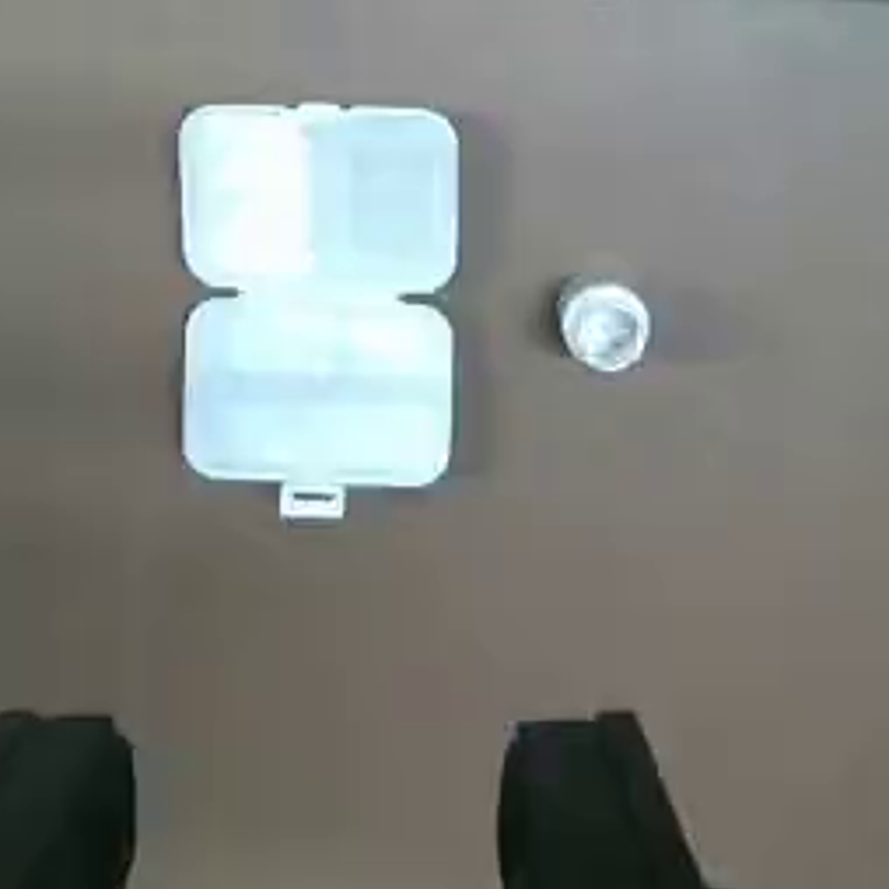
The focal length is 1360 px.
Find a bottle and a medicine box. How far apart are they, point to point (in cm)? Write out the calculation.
Bottle: pixel (600, 323), depth ≈ 53.0 cm
Medicine box: pixel (320, 295), depth ≈ 55.2 cm
Gap across the image ≈ 11.1 cm
Depth gap = 55.2 − 53.0 = 2.2 cm
Total distance = √(gap across the image² + depth gap²) = √(11.1² + 2.2²) = 11.3 cm
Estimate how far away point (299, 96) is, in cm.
54.7
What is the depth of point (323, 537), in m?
0.59
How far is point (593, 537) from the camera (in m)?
0.58
